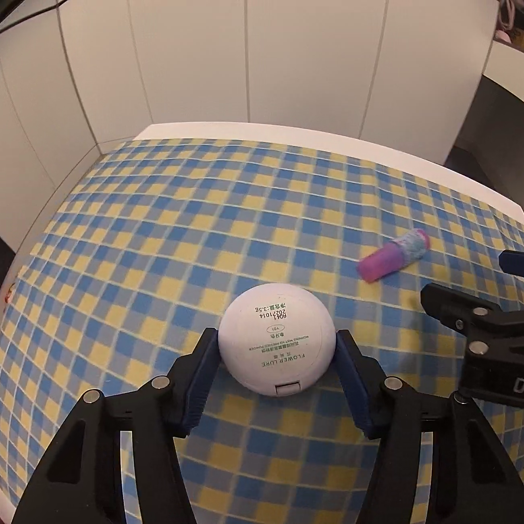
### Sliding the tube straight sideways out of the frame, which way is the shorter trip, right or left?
right

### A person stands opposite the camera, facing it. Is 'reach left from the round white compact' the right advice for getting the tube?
yes

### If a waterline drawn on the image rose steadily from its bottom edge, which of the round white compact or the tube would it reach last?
the tube

